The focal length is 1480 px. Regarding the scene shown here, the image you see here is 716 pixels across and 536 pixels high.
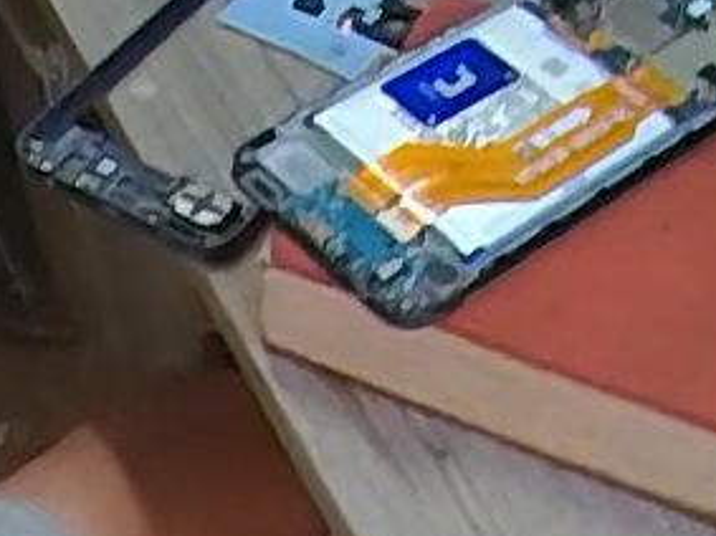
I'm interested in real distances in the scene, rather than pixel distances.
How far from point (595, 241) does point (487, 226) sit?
0.097 feet

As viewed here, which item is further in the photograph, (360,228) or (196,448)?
(196,448)

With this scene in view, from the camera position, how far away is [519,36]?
16.16 inches

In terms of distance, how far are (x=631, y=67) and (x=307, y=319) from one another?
112 mm

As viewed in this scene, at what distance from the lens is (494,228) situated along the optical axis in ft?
1.185

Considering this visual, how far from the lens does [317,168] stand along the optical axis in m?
0.380

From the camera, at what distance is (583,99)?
389 millimetres

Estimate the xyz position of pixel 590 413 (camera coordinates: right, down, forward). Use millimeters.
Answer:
(56, 35, 351)

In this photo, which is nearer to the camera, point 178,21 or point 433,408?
point 433,408

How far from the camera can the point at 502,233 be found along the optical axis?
361 millimetres

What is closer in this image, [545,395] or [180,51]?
[545,395]

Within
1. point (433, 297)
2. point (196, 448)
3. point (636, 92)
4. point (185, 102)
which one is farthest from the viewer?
point (196, 448)

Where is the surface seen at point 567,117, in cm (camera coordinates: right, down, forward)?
(5.4, -3.9, 38.2)

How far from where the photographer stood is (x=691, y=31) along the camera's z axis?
0.408 meters

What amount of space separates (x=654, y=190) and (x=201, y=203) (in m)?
0.129

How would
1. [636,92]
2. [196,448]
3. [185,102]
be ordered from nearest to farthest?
[636,92] < [185,102] < [196,448]

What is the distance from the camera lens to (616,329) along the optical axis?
0.357 metres

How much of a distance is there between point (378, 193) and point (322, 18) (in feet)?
0.419

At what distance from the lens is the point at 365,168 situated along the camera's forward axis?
37.9 cm

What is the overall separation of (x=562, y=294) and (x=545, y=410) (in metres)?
0.029

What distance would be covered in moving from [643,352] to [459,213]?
0.057 metres

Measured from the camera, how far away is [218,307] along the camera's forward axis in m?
0.412

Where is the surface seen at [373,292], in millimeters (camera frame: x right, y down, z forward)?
(4, 6, 354)
